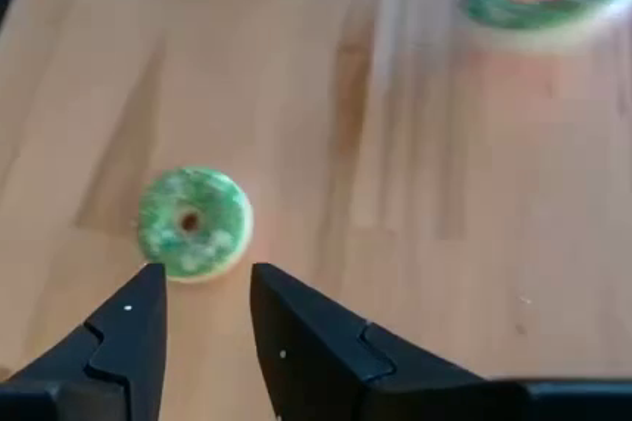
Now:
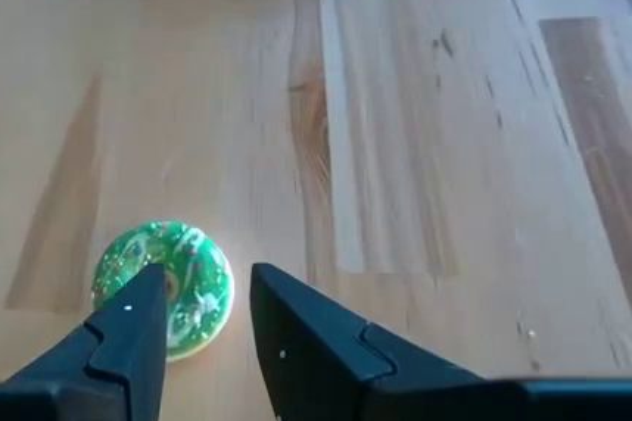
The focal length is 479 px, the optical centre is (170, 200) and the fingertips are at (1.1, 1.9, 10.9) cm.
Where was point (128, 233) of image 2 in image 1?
[168, 175]
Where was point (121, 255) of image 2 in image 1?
[160, 192]
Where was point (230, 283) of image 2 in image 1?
[247, 224]
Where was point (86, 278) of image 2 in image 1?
[135, 207]
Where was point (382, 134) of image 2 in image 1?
[419, 100]
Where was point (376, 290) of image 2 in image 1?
[382, 243]
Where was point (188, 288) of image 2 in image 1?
[209, 224]
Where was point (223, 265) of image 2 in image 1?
[243, 208]
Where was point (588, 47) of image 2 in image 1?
out of view
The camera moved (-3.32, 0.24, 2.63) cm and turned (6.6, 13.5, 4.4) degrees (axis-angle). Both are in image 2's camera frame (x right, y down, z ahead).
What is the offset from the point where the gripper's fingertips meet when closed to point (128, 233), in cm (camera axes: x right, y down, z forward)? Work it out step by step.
Same point in image 1: (168, 175)
Lens distortion: small
Corrected for the turn = (168, 175) rotated by (-6.6, -13.5, -4.4) degrees = (53, 235)
Disparity in x = 53 - 128 = -75 px
Pixels from centre = 53 - 170 = -117 px
Depth = (focal length * move right - pixels from centre * move ahead) / disparity = (479 * (-3.32) - (-117) * 2.63) / (-75) = (-1590.28 - (-307.71)) / (-75) = -1282.57 / (-75) = 17.1 cm
Right of the camera = (x - centre x) * depth / focal length = (128 - 170) * 17.1 / 479 = -1.5 cm
Down from the camera = (y - centre y) * depth / focal length = (233 - 200) * 17.1 / 479 = 1.2 cm
From the fingertips = (right, down, depth) - fingertips = (-1.5, 1.2, 17.1) - (1.1, 1.9, 10.9) = (-2.6, -0.7, 6.2) cm
Would the fingertips close on that exact spot? no
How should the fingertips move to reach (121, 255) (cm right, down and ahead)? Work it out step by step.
Same point in image 1: (160, 192)
Lens distortion: small
Corrected for the turn = (160, 192) rotated by (-6.6, -13.5, -4.4) degrees = (46, 253)
Disparity in x = 46 - 121 = -75 px
Pixels from centre = 46 - 170 = -124 px
Depth = (focal length * move right - pixels from centre * move ahead) / disparity = (479 * (-3.32) - (-124) * 2.63) / (-75) = (-1590.28 - (-326.12)) / (-75) = -1264.16 / (-75) = 16.9 cm
Right of the camera = (x - centre x) * depth / focal length = (121 - 170) * 16.9 / 479 = -1.7 cm
Down from the camera = (y - centre y) * depth / focal length = (255 - 200) * 16.9 / 479 = 1.9 cm
From the fingertips = (right, down, depth) - fingertips = (-1.7, 1.9, 16.9) - (1.1, 1.9, 10.9) = (-2.8, 0.0, 6.0) cm
Would the fingertips close on that exact spot? no
